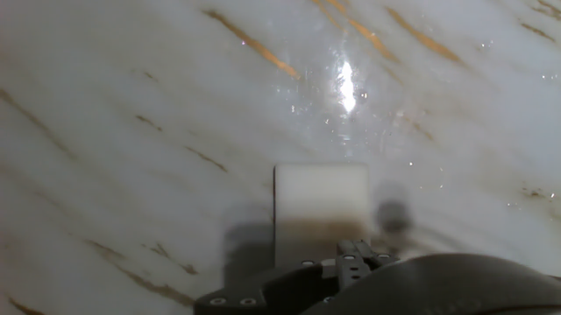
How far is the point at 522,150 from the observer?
0.30 meters

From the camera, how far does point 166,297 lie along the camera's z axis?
31.3 centimetres

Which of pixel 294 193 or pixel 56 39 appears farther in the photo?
pixel 56 39

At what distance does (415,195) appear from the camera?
307 mm

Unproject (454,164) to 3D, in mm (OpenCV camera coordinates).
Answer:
(130, 4, 307)

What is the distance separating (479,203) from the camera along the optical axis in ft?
1.00

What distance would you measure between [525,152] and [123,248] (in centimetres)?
32.1

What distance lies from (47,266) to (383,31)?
321mm

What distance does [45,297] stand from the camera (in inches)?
12.39

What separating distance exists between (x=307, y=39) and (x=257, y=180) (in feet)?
0.38

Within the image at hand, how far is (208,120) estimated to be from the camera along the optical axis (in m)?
0.31

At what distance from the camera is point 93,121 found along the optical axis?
31.2 centimetres

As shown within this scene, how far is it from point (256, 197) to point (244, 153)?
35 mm

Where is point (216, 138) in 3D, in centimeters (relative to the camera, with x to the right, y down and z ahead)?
(-5.4, -1.6, 31.0)

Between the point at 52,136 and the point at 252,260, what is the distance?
18.5 centimetres

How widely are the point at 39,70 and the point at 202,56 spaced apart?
0.420 feet

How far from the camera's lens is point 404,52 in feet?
1.00

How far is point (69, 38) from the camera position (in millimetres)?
311

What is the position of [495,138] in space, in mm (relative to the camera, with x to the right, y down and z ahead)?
(161, -16, 305)

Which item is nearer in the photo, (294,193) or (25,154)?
(294,193)

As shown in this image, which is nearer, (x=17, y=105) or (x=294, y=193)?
(x=294, y=193)
